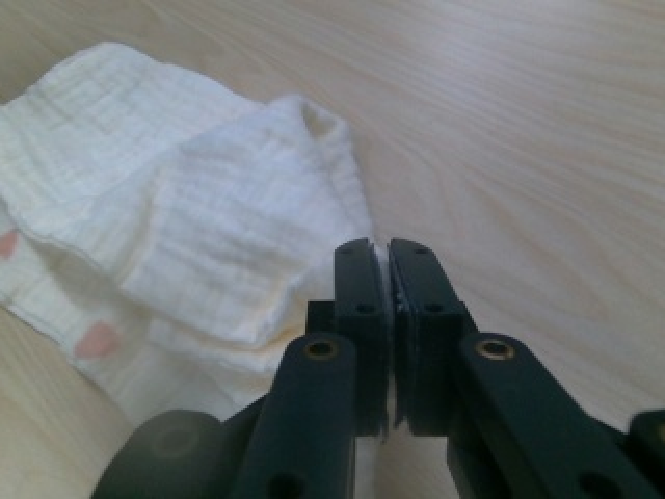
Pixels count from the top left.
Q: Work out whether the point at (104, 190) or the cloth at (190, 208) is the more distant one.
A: The point at (104, 190) is further.
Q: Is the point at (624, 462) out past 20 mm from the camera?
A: yes
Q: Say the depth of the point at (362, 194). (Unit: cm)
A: About 18.8 cm.
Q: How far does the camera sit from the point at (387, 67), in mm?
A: About 235 mm.
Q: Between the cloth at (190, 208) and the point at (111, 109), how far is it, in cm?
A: Around 10.4 cm, point to point.
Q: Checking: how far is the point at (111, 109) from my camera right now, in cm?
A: 23.5 cm from the camera.
